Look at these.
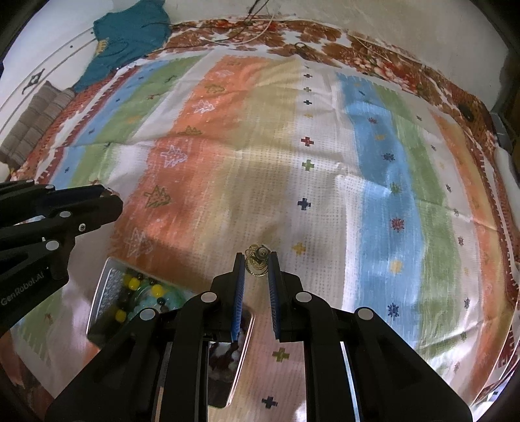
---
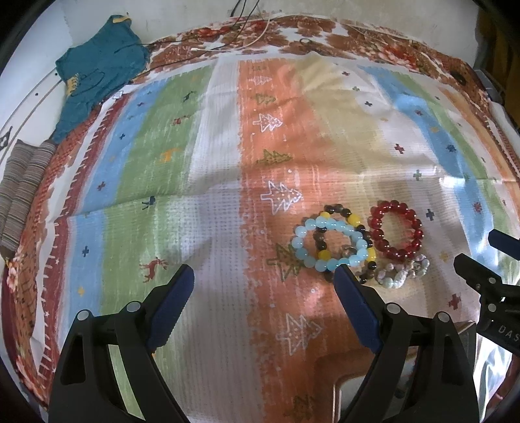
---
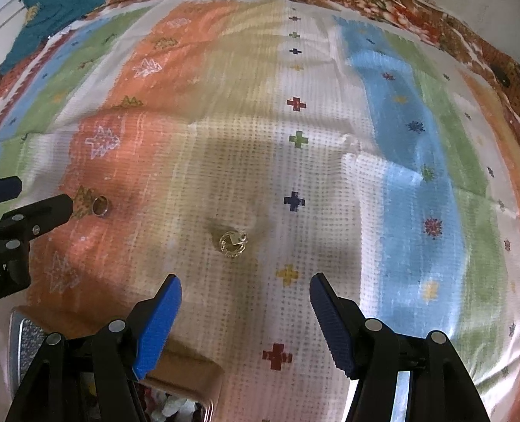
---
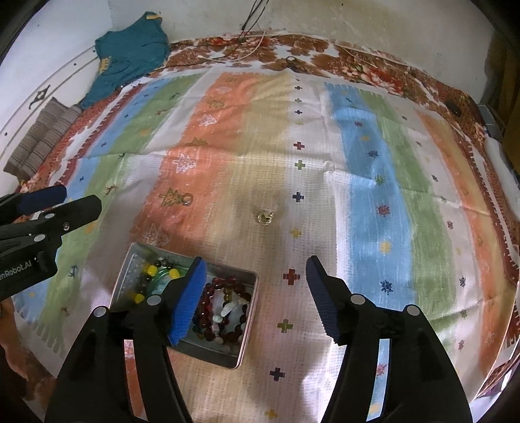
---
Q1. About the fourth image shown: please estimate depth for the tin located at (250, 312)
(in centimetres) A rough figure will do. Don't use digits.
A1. fifteen centimetres

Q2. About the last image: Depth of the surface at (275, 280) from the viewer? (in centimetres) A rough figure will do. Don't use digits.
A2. twenty-three centimetres

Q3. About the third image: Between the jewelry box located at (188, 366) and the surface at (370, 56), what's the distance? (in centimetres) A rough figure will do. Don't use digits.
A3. forty-four centimetres

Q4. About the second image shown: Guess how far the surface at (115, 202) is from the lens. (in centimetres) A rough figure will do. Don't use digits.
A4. twenty-two centimetres

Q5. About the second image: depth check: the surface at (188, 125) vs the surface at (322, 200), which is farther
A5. the surface at (188, 125)

